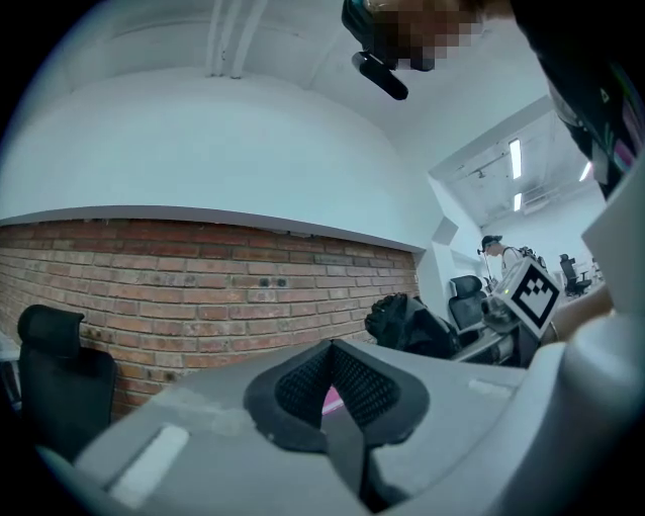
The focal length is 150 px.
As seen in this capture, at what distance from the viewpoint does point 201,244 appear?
19.48 inches

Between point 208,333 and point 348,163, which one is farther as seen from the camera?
point 348,163

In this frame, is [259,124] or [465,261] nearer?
[259,124]

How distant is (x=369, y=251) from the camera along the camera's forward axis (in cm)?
89.1

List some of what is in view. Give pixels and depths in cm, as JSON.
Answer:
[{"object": "umbrella", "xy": [409, 324], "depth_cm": 17.3}]

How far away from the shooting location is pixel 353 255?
81.9cm

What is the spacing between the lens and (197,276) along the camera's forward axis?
18.21 inches

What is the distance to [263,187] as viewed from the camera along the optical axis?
525 mm

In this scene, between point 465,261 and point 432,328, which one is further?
point 465,261

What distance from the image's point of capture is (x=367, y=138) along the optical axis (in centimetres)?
107.0

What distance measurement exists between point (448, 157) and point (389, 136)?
742mm

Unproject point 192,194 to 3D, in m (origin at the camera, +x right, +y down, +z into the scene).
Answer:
(-0.433, -0.213, 0.400)

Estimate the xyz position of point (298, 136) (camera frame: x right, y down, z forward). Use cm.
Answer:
(-12.9, -65.7, 69.3)

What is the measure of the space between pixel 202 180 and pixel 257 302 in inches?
19.17

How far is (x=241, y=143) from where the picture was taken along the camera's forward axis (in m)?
0.528

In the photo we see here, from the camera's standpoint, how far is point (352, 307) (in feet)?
2.391

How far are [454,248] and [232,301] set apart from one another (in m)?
1.840

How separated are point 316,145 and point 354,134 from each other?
1.649 ft
